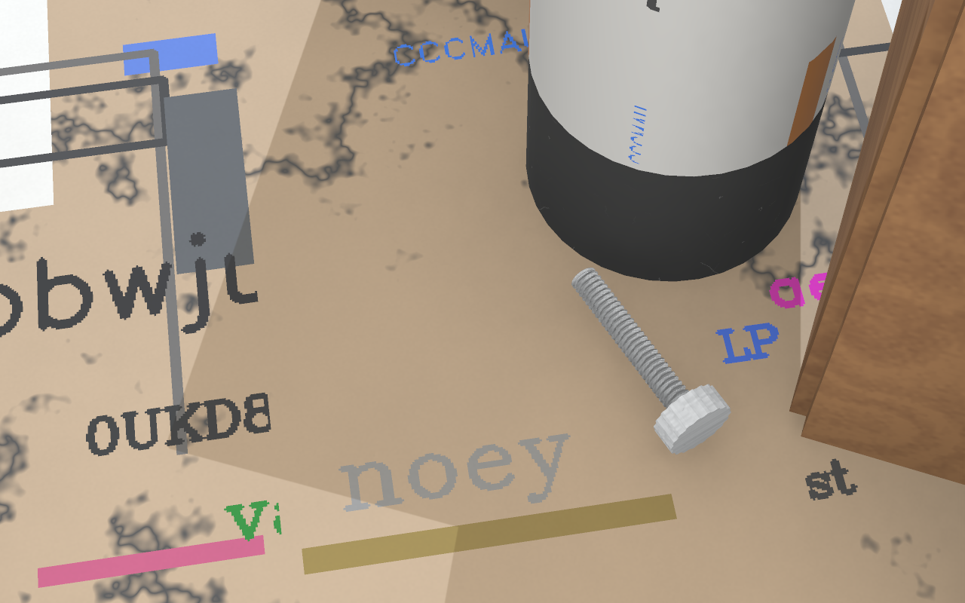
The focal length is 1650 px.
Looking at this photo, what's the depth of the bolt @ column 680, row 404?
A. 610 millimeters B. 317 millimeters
B. 317 millimeters
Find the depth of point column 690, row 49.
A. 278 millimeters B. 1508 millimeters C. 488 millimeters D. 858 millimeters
A. 278 millimeters
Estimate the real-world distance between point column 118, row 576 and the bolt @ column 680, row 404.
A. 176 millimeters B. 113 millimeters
B. 113 millimeters
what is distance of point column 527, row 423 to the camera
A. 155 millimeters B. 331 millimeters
B. 331 millimeters
